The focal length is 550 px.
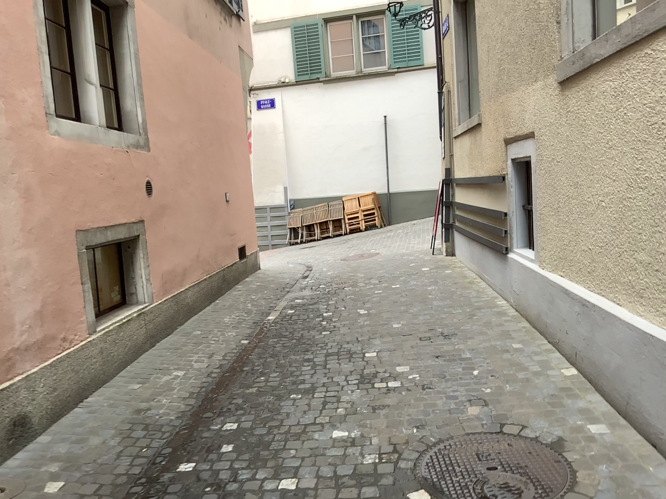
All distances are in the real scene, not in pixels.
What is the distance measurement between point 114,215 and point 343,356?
2200 millimetres

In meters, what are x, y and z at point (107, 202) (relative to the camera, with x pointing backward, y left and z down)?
(-4.40, 1.75, -0.37)

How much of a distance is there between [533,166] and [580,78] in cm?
116

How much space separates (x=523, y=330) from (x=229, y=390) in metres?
2.51

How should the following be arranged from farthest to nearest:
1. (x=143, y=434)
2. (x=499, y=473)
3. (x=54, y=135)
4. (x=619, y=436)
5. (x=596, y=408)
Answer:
(x=54, y=135) > (x=143, y=434) > (x=596, y=408) > (x=619, y=436) > (x=499, y=473)

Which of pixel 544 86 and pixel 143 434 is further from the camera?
pixel 544 86

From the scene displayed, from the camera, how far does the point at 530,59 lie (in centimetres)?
437

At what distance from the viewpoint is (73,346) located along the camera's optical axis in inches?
152

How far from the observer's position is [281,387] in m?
4.05

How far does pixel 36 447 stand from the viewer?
128 inches

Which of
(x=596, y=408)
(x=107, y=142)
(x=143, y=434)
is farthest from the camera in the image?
(x=107, y=142)

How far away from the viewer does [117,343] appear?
449cm

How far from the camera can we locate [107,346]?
4316 mm

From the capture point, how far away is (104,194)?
172 inches

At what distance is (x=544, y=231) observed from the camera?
436cm

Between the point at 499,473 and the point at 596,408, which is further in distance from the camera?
the point at 596,408

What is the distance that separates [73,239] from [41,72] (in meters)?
1.12

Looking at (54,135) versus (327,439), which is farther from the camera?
(54,135)

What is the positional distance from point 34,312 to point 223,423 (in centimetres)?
139

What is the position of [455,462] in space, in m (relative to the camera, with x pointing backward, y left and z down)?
(-2.76, -0.64, 1.06)

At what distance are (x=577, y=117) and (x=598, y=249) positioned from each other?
2.88 ft

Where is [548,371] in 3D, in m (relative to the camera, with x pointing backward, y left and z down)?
(-3.75, -1.50, 0.83)

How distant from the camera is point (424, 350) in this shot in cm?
451
